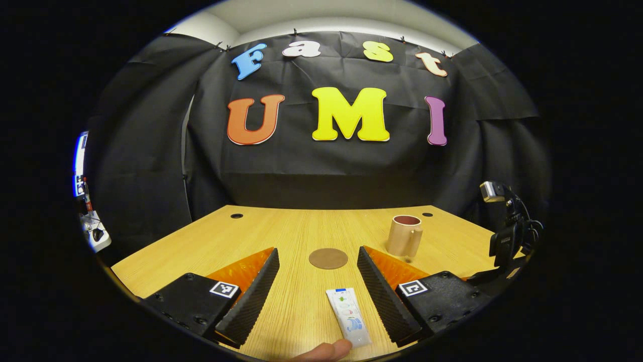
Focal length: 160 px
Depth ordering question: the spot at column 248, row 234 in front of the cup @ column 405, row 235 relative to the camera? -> no
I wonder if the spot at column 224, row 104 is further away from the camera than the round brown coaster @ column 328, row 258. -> yes
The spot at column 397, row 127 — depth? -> The camera is 63.9 cm from the spot at column 397, row 127.
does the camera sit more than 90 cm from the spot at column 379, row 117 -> no
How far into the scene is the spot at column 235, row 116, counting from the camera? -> It's roughly 61.3 cm from the lens.
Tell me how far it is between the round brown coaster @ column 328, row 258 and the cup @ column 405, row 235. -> 18.6 cm
